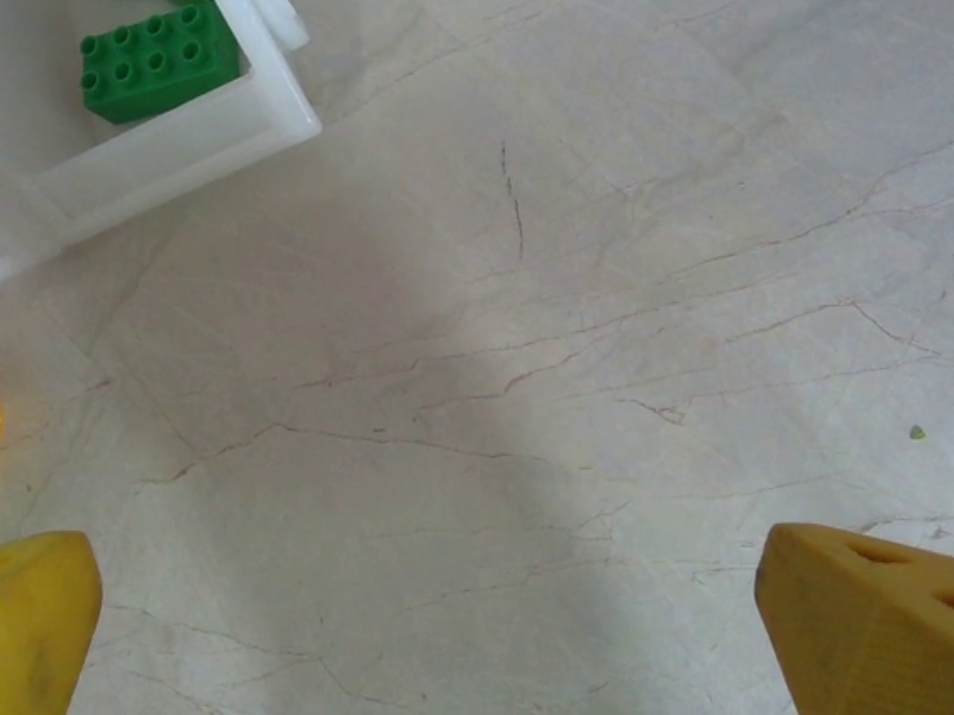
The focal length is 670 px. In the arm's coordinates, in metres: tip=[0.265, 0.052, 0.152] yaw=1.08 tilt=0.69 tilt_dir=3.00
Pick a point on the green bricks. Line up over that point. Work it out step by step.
Green bricks: at (161, 61)
Spot straight below the gripper: (536, 488)
Gap right in the picture ≈ -0.141 m
Gap up in the picture ≈ 0.166 m
Picture right, in the arm's axes = (cos(yaw), sin(yaw)) = (cos(1.08), sin(1.08)) = (0.471, 0.882)
Picture up, in the arm's axes = (-sin(yaw), cos(yaw)) = (-0.882, 0.471)
Move = gap right × picture right + gap up × picture up = -0.141 × (0.471, 0.882) + 0.166 × (-0.882, 0.471) = (-0.213, -0.046) m
New position = tip + move = (0.265, 0.052) + (-0.213, -0.046) = (0.052, 0.006) m
Length of the move = √((-0.213)² + (-0.046)²) = 0.218 m
Lined up before moving (within 0.02 m)? 0.218 ≥ 0.02, so no
